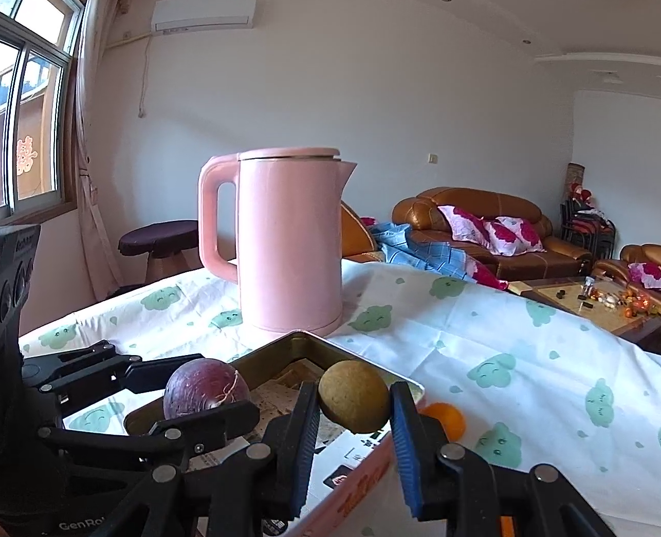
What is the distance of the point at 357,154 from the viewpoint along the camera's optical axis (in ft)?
8.34

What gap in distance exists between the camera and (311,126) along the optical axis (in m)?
2.36

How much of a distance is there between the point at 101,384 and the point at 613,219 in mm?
4696

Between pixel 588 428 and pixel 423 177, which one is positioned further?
pixel 423 177

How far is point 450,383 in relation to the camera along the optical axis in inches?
11.84

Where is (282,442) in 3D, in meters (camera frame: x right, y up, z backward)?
(-0.014, -0.048, -0.078)

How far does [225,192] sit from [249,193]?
6.077ft

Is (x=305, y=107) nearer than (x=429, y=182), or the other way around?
(x=305, y=107)

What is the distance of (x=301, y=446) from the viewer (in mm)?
77

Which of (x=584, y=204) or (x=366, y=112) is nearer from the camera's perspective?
(x=366, y=112)

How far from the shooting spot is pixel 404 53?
7.757ft

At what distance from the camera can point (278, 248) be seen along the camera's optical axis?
1.163ft

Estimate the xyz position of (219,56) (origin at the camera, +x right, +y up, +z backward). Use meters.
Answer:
(-0.880, 1.676, -1.945)

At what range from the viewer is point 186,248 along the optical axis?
6.072 ft

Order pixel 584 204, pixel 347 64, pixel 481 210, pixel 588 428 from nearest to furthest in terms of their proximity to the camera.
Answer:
1. pixel 588 428
2. pixel 347 64
3. pixel 481 210
4. pixel 584 204

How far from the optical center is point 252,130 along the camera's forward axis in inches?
87.50

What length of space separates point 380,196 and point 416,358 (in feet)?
8.23

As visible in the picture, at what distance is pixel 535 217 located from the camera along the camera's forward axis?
3.00 meters

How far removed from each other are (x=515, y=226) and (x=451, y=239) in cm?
94.2

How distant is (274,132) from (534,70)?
335.5 centimetres

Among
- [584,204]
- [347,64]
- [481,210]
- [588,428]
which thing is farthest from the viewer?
[584,204]

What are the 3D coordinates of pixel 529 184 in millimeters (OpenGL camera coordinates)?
(2381, 1108, -3214)

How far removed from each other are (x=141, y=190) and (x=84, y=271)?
734 millimetres
